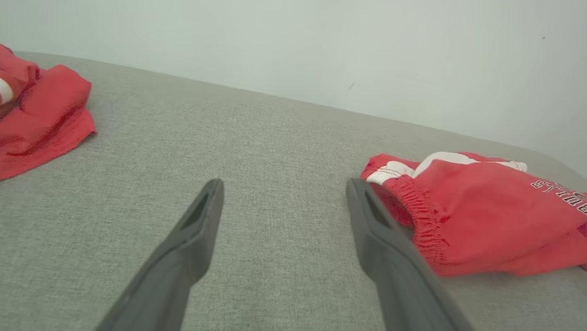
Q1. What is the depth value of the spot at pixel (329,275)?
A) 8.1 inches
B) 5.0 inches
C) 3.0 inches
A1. A

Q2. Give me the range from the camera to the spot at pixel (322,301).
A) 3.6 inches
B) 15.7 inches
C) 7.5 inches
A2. C

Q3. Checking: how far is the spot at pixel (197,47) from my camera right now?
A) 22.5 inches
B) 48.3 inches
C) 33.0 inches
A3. A

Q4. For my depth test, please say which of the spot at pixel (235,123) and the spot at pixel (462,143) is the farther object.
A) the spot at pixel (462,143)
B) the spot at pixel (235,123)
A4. A

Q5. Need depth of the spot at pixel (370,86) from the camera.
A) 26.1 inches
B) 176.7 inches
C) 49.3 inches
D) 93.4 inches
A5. A

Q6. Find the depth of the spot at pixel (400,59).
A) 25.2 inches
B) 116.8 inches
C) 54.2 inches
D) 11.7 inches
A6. A

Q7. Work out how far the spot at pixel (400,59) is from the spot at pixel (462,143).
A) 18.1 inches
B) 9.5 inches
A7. B

